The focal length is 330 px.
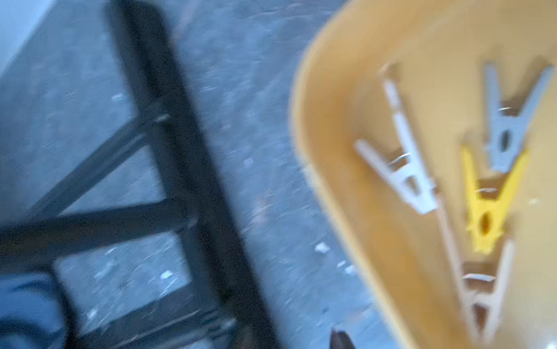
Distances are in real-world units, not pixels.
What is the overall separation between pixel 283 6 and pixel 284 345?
24.8cm

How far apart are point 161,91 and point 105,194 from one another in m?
0.144

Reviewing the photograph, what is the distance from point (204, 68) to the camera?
0.961 feet

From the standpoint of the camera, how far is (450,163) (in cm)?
19.1

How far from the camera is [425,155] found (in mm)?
198

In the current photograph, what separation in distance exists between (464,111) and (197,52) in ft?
0.739

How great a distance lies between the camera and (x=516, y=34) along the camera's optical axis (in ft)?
0.567

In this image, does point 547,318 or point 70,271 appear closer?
point 547,318

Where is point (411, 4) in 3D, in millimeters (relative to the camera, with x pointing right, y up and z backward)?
(73, 87, -170)

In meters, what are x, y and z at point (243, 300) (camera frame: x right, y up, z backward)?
(-0.026, -0.088, -0.251)

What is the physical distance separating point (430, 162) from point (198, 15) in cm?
23.2

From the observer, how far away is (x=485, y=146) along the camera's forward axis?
7.14 inches

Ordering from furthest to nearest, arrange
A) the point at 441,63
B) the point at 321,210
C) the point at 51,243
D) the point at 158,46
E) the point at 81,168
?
the point at 81,168, the point at 158,46, the point at 321,210, the point at 441,63, the point at 51,243

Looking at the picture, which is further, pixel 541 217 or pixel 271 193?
pixel 271 193

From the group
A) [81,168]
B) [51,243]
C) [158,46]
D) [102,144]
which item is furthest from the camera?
[81,168]

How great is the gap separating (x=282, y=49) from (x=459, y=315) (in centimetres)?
20.9

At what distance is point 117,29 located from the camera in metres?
0.292

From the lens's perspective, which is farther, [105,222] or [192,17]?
[192,17]

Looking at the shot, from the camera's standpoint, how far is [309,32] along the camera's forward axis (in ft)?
0.794

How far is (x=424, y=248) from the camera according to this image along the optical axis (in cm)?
19.9

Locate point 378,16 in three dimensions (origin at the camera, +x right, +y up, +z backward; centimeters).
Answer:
(5.4, 7.9, -16.9)

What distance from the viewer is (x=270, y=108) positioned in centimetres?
26.1

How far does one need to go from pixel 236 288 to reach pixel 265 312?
3.2 cm
